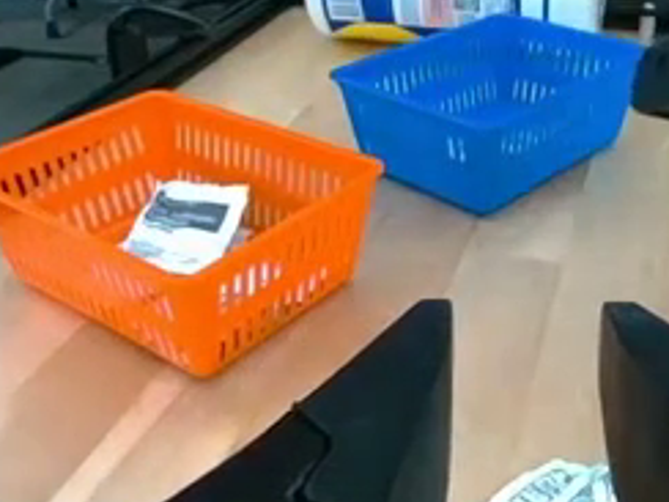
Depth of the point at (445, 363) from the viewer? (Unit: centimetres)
9 cm
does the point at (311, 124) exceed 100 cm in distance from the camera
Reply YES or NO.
NO
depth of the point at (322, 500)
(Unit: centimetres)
6 cm
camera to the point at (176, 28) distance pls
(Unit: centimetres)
66 cm
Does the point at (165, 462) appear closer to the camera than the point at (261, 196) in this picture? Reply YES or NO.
YES
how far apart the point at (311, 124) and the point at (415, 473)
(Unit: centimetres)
49 cm
